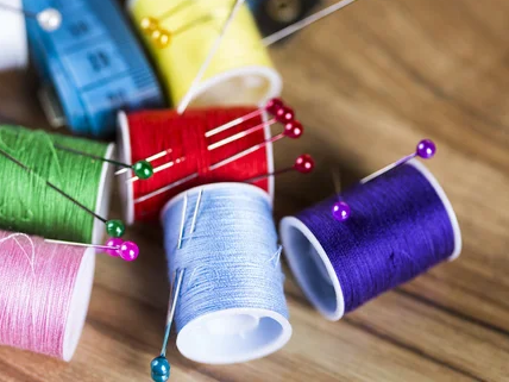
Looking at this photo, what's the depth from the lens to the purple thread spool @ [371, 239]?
210 mm
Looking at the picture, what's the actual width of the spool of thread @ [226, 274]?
21 mm
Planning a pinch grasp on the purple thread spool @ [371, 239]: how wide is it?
21 mm
